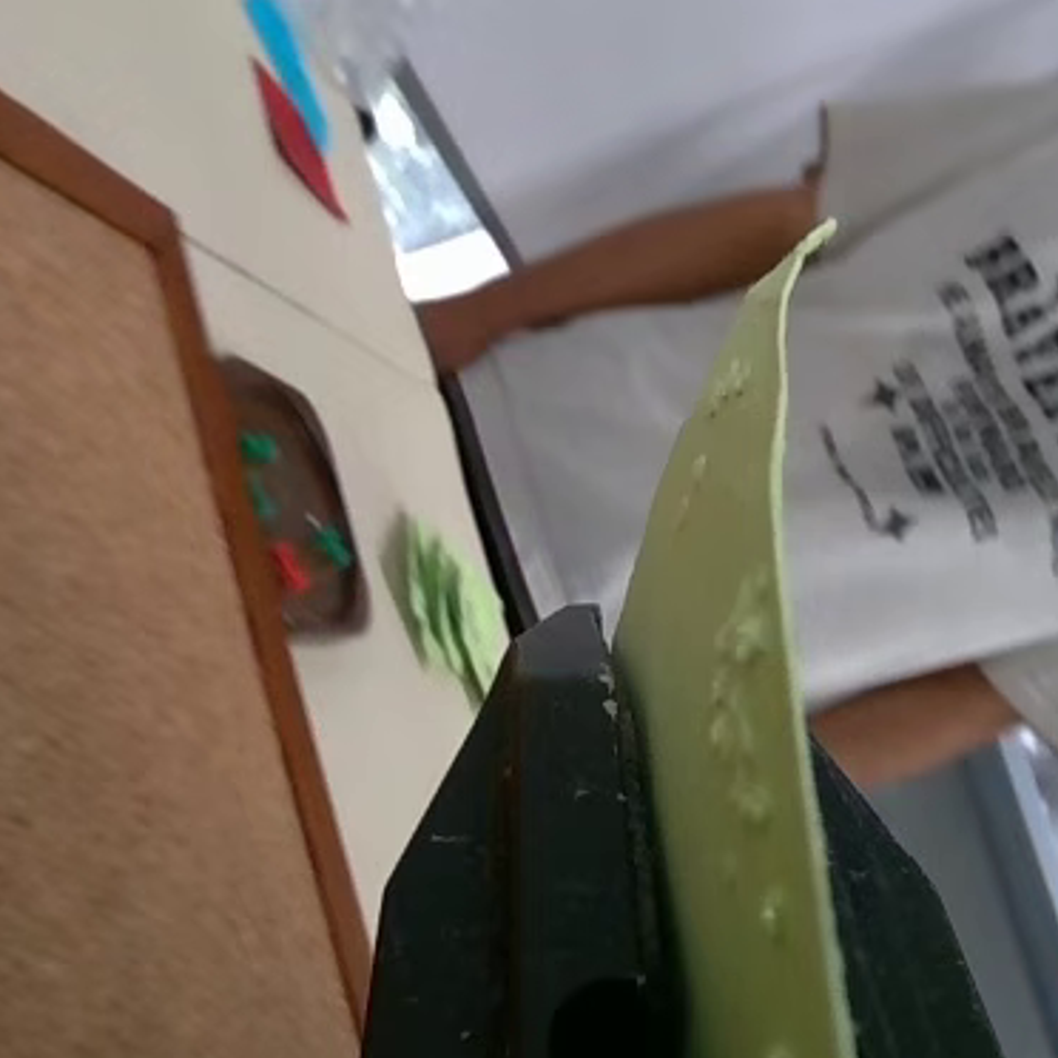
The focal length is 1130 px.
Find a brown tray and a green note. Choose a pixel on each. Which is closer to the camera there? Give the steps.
Brown tray: pixel (317, 607), depth ≈ 34.4 cm
Green note: pixel (735, 729), depth ≈ 6.3 cm
Compare the depths: 6.3 < 34.4
Answer: green note
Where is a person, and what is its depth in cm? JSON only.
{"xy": [1019, 496], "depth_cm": 80.0}
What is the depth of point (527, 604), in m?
0.803
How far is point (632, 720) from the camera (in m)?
0.078
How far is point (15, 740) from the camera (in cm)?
19.3
